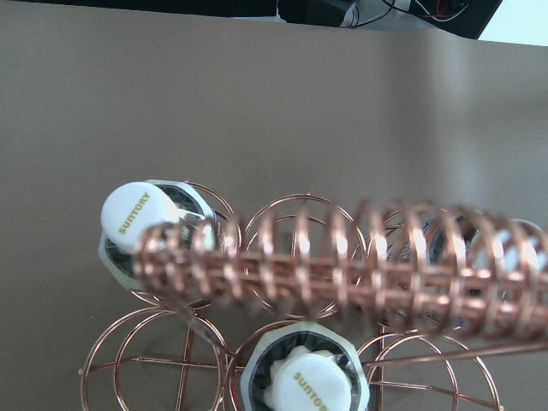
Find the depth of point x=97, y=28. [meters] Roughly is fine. Roughly 0.46 meters from the viewpoint.
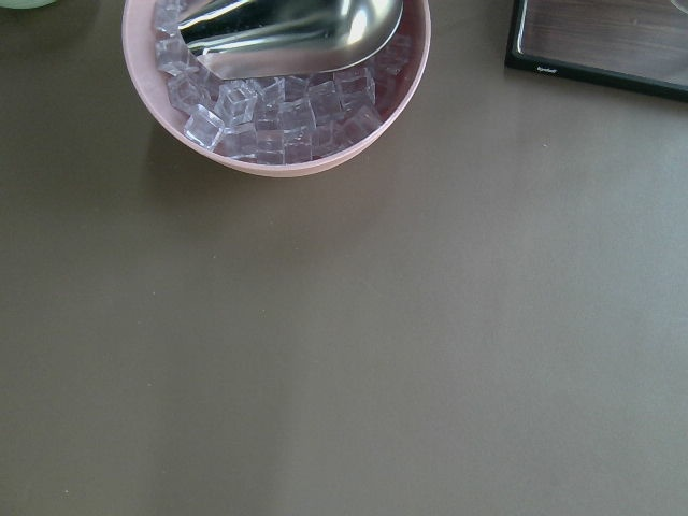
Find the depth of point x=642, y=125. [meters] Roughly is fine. Roughly 0.42 meters from the viewpoint.
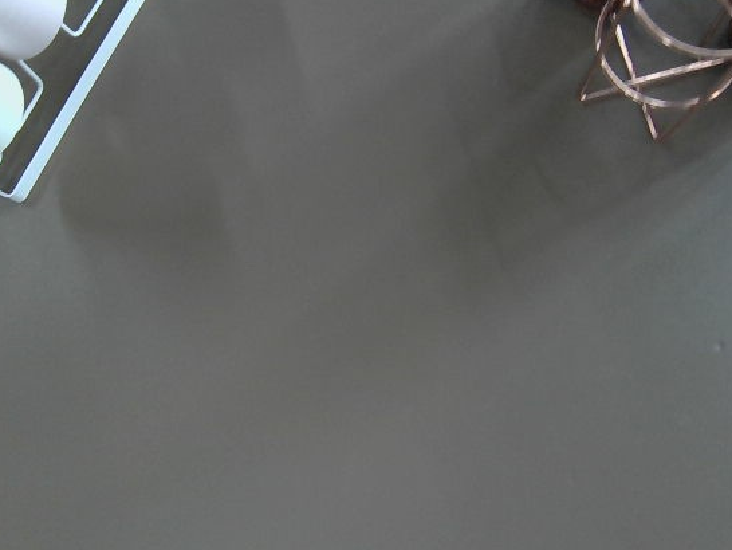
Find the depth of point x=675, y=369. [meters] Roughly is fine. Roughly 0.39 meters from the viewpoint.
